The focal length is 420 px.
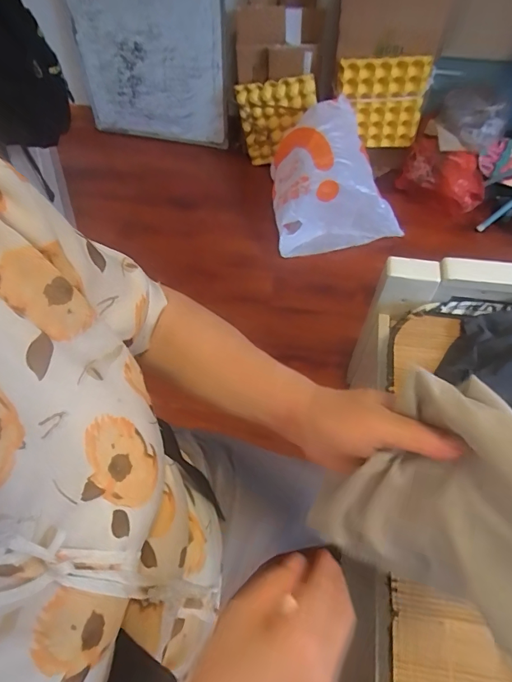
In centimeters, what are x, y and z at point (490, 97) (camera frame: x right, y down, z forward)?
(81.5, -84.6, 146.1)

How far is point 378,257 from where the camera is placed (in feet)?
4.82

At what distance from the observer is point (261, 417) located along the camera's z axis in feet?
1.15

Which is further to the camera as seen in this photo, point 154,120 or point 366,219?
point 154,120

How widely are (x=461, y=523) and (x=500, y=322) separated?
2.032 feet

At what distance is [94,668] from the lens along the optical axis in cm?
25.6

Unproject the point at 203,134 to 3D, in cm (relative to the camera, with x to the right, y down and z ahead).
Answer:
(-20.7, -81.8, 166.6)

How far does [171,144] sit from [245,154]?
29.7 centimetres

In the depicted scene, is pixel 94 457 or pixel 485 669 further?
pixel 485 669

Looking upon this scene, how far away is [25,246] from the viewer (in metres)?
0.25

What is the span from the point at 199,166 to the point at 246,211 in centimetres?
27.8

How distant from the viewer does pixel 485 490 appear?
24.3cm

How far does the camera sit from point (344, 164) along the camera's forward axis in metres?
1.39

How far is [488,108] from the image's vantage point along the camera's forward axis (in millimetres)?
1462

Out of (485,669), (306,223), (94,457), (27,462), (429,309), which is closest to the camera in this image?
(27,462)

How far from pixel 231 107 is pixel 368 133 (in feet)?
1.75

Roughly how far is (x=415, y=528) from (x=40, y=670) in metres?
0.25

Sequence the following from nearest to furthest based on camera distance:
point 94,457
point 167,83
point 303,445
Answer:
point 94,457 < point 303,445 < point 167,83

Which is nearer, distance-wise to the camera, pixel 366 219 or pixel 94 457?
pixel 94 457

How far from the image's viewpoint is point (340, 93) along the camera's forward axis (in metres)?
1.44

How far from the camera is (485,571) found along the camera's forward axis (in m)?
0.26

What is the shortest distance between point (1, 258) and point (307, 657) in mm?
291

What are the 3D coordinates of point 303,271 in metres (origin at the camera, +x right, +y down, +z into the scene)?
(0.161, -0.235, 1.433)
